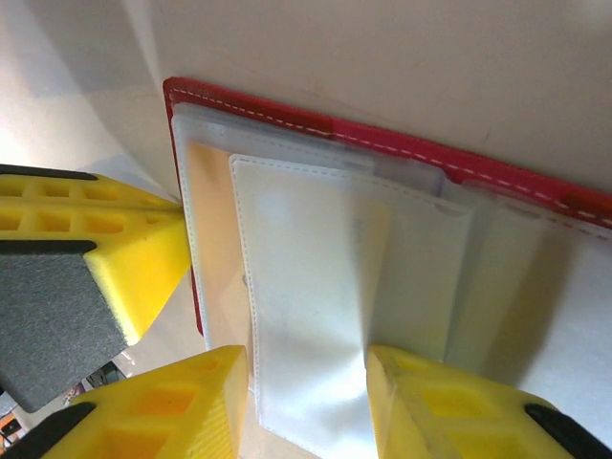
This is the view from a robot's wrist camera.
What depth does the camera see point x=485, y=143 at (centimetres)?
It's about 6.1 cm away.
Can you tell me whether point x=18, y=15 or point x=447, y=205 is closer to the camera?
Point x=447, y=205, it seems.
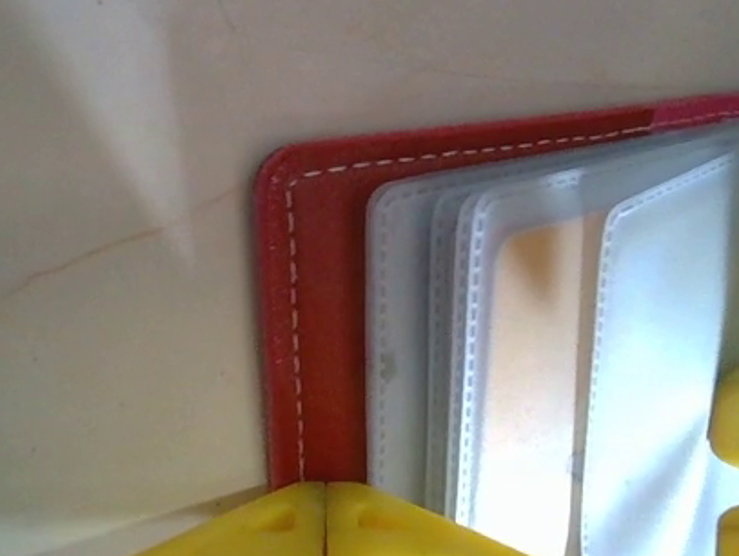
What depth does the camera see point x=20, y=155 at (centimetres)?
It's about 6.5 cm away.
Can you tell me whether point x=347, y=531 or point x=727, y=237 is closer to the camera?
Point x=347, y=531, it seems.
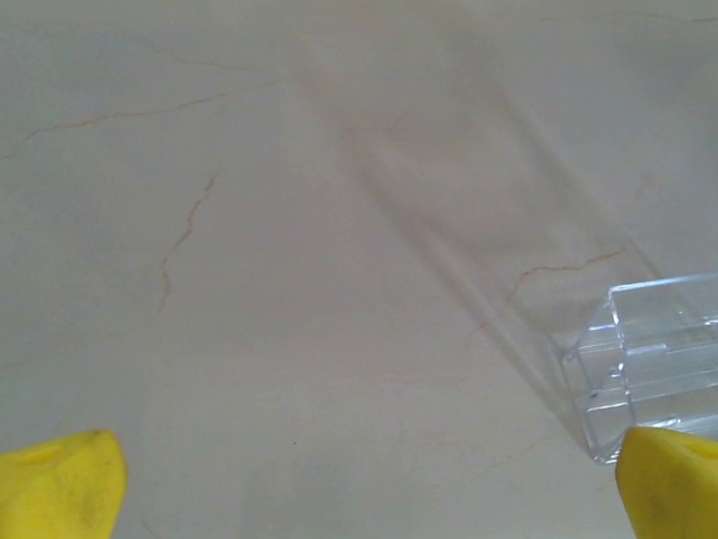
What depth does the camera see point x=161, y=120 at (centimetres)?
It's about 33.4 cm away.
Can you tell me whether point x=276, y=53 or point x=475, y=345 is closer to the camera?
Point x=475, y=345, it seems.
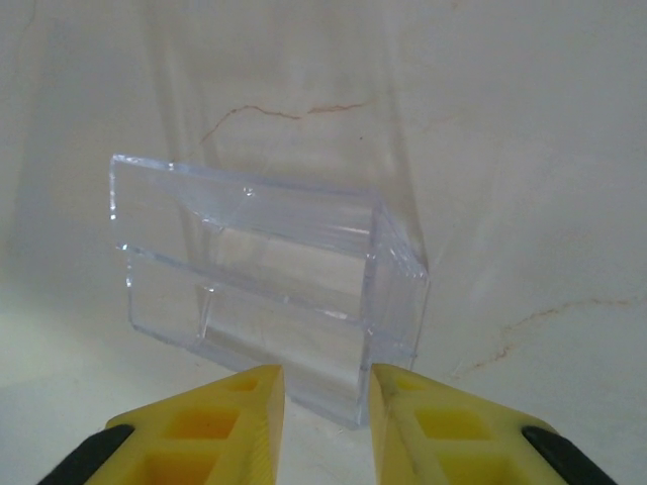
What depth does the camera see point x=624, y=278 at (centimetres)?
It's about 11.9 cm away.
Can you tell me whether point x=264, y=108 or point x=639, y=196 is closer to the camera?
Point x=639, y=196, it seems.
